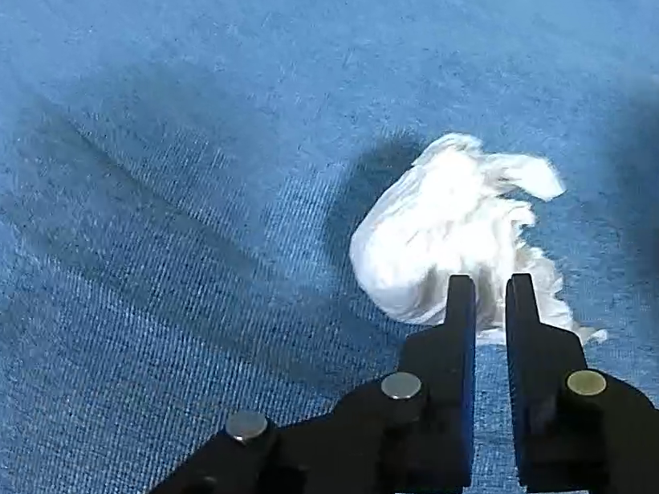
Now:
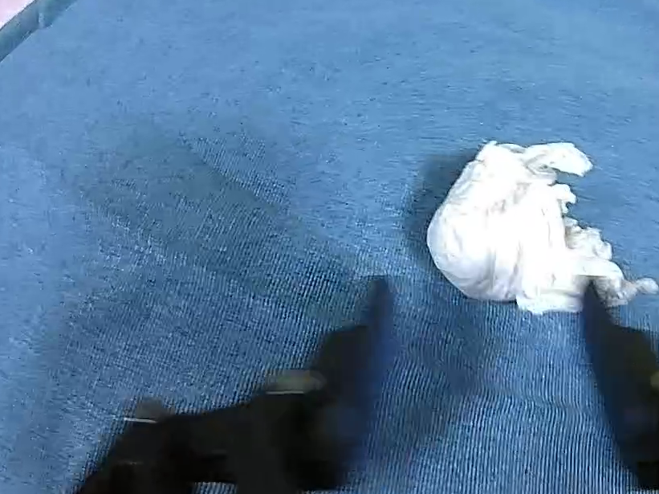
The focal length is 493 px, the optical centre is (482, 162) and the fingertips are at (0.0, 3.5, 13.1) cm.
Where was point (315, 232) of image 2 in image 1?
[207, 231]
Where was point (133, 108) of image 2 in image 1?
[25, 75]
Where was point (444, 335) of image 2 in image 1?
[356, 359]
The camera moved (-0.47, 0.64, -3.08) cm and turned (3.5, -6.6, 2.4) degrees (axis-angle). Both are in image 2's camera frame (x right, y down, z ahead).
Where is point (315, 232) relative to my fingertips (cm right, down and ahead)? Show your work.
Same point in image 1: (207, 231)
Lens distortion: too large to triangulate
Depth ≈ 16.4 cm
Right of the camera ≈ -5.8 cm
Down from the camera ≈ 2.5 cm
From the fingertips = (right, down, depth) - fingertips = (-5.8, 2.5, 16.4) - (0.0, 3.5, 13.1) = (-5.8, -1.0, 3.3) cm
Would closing now pinch that exact spot? no
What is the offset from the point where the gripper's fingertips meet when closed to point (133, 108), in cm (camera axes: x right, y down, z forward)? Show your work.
Same point in image 1: (25, 75)
Lens distortion: too large to triangulate
Depth ≈ 17.3 cm
Right of the camera ≈ -15.1 cm
Down from the camera ≈ -2.3 cm
From the fingertips = (right, down, depth) - fingertips = (-15.1, -2.3, 17.3) - (0.0, 3.5, 13.1) = (-15.1, -5.8, 4.2) cm
Would closing now pinch that exact spot? no
